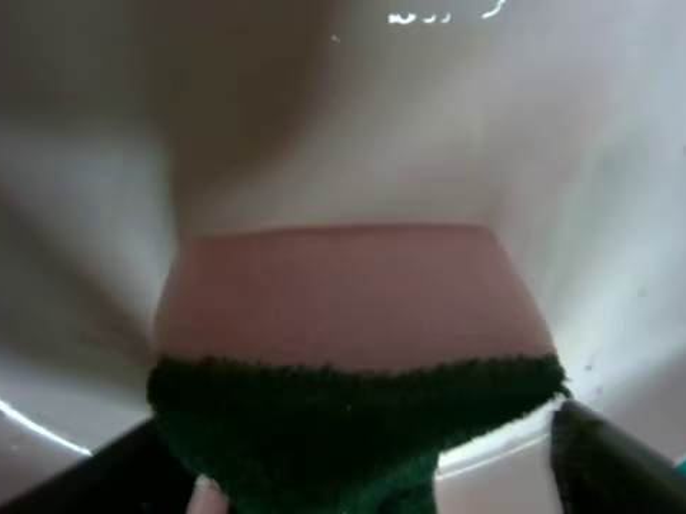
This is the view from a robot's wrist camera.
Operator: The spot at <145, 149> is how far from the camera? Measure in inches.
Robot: 2.5
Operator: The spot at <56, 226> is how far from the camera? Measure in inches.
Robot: 2.7
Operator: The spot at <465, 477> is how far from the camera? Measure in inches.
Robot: 5.7
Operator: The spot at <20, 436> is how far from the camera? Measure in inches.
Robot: 3.8
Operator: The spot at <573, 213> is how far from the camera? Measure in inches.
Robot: 3.2
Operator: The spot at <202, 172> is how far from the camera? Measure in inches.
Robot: 2.7
